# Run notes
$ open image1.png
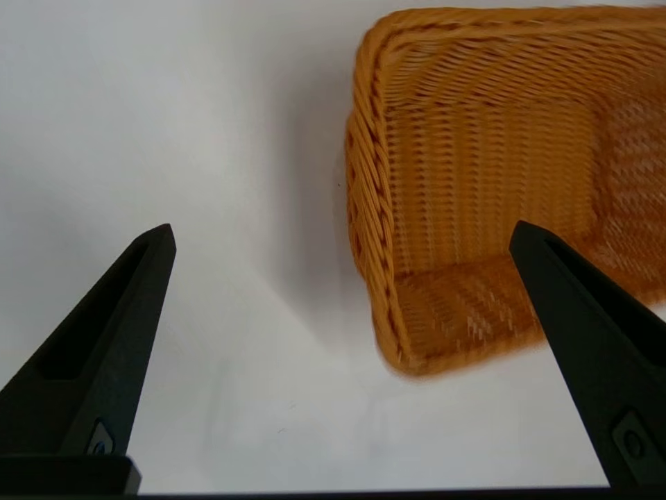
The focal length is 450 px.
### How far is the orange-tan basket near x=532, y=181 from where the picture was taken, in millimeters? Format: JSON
{"result_mm": 360}

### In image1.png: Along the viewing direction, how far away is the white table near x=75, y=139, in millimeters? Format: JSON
{"result_mm": 243}

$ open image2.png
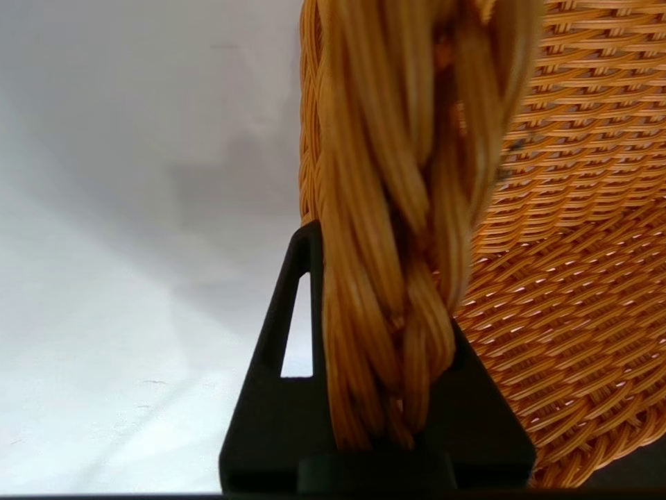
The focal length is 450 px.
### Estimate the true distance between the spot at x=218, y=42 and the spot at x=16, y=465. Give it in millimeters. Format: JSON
{"result_mm": 227}

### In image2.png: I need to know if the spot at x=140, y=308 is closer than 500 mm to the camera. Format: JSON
{"result": true}

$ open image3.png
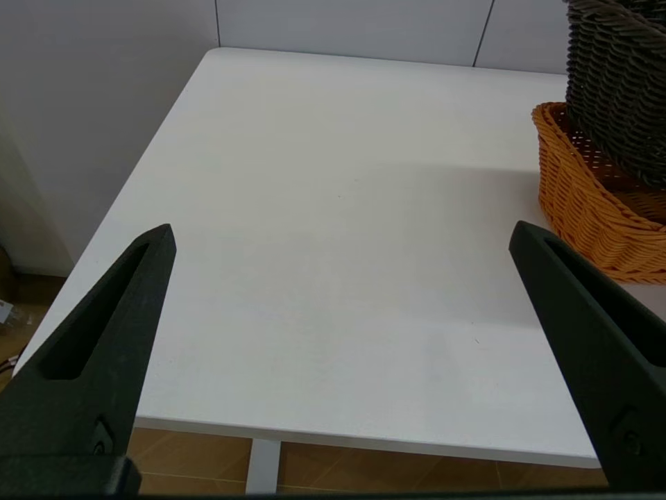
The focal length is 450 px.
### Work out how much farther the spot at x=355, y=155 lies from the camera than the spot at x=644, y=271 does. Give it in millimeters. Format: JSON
{"result_mm": 133}

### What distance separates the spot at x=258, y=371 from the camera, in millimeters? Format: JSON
{"result_mm": 309}

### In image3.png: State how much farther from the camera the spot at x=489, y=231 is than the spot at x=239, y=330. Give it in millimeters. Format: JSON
{"result_mm": 108}

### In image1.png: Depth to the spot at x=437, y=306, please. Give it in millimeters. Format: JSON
{"result_mm": 304}

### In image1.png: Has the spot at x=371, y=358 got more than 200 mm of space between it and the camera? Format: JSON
{"result": true}

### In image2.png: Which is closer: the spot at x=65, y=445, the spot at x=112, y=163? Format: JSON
{"result": "spot at x=112, y=163"}

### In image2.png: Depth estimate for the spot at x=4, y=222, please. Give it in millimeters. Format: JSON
{"result_mm": 148}

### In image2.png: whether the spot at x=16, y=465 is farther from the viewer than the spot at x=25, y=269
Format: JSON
{"result": true}

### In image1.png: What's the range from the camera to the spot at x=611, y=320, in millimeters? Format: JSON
{"result_mm": 87}

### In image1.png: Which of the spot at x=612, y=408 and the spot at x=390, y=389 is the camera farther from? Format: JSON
{"result": "spot at x=390, y=389"}

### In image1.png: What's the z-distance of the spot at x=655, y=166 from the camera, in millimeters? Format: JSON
{"result_mm": 357}

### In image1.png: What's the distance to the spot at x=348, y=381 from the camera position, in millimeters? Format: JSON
{"result_mm": 338}

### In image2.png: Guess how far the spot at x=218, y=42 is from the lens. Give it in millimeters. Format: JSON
{"result_mm": 144}

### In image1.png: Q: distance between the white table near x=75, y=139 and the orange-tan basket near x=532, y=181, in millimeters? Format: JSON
{"result_mm": 323}

